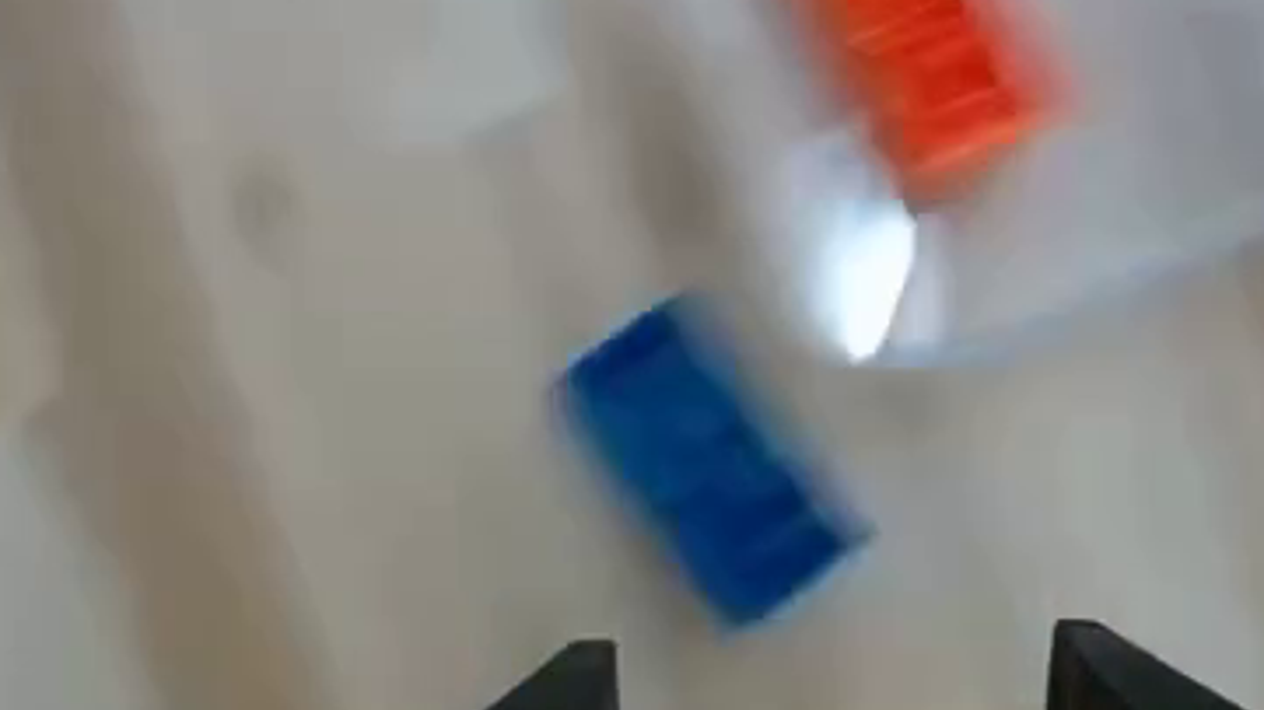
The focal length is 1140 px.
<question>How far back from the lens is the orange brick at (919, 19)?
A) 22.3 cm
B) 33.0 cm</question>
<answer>A)</answer>
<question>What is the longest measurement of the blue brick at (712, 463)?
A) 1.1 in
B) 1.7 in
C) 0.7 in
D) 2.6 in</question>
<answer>D)</answer>
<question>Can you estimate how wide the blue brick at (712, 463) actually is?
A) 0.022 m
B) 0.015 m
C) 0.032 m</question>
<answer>C)</answer>
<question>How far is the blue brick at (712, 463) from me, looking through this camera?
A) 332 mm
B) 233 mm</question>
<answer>B)</answer>
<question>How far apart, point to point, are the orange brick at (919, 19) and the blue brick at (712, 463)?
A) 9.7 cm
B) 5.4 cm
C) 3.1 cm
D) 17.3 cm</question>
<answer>A)</answer>
